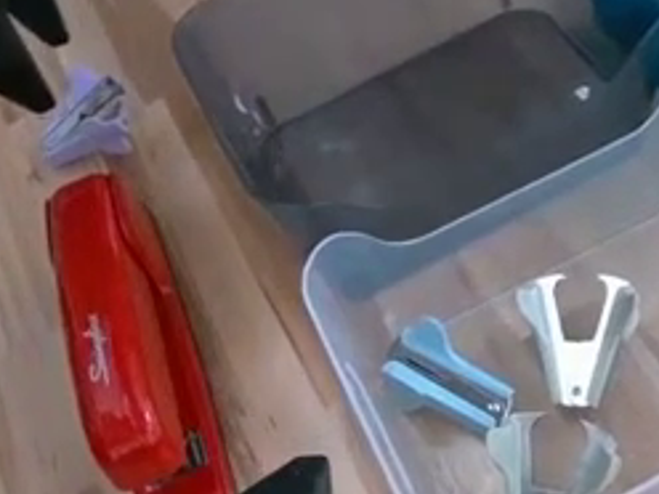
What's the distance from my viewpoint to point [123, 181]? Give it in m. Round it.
0.44
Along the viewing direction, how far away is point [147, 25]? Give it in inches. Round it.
22
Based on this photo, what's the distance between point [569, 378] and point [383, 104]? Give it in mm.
198
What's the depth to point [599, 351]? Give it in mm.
333
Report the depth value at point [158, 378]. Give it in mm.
352
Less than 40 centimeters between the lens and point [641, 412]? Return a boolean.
true
